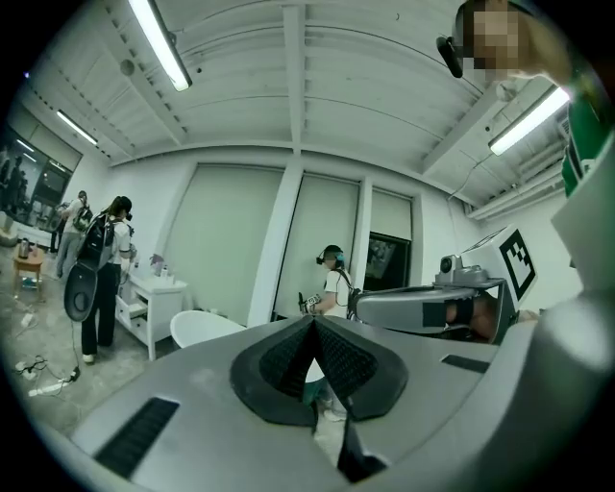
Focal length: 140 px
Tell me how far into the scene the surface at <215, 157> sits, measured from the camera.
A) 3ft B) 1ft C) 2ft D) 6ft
D
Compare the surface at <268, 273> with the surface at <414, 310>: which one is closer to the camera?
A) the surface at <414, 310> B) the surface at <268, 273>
A
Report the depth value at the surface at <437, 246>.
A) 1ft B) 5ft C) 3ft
B
